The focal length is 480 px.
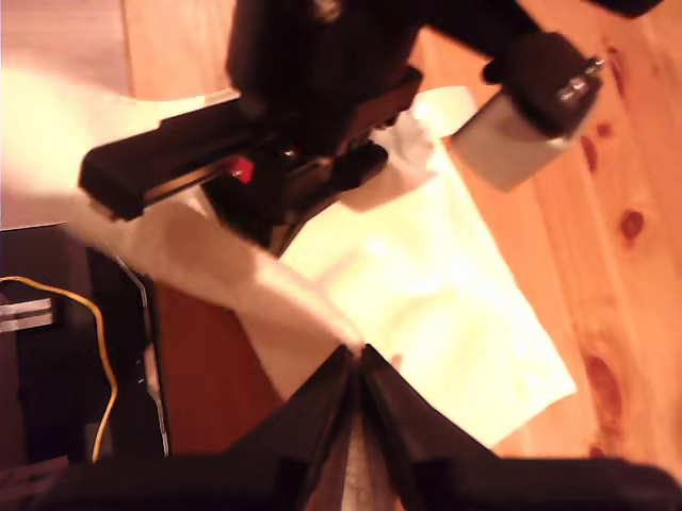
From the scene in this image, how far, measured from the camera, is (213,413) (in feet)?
0.738

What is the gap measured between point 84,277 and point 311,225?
70.1 centimetres

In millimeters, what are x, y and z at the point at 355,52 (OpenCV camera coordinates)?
(2, -63, 149)

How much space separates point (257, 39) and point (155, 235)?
113 millimetres

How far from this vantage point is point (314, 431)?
85 mm

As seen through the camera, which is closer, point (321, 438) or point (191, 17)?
point (321, 438)

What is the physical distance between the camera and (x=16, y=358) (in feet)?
2.499

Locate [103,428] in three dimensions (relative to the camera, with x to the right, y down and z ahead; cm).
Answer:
(-38.6, 27.5, 77.2)

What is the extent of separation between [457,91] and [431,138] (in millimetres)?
40

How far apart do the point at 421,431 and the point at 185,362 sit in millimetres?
167

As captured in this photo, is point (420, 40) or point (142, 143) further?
point (420, 40)

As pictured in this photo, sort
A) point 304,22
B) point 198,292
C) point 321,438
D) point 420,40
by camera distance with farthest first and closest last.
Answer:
point 420,40
point 198,292
point 304,22
point 321,438

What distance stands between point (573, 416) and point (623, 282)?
93mm

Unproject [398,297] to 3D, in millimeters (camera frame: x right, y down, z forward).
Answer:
(27, 23, 263)

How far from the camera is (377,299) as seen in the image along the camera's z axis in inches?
10.20

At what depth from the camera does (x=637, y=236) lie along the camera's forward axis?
319mm

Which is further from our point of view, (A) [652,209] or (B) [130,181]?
(A) [652,209]

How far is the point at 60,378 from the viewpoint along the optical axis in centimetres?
77.1

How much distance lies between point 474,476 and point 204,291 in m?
0.192

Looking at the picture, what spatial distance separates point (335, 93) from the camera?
15.4 centimetres

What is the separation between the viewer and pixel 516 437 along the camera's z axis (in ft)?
0.868

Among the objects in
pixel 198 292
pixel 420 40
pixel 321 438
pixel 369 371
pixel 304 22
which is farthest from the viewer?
pixel 420 40

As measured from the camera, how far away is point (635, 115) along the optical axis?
0.344m
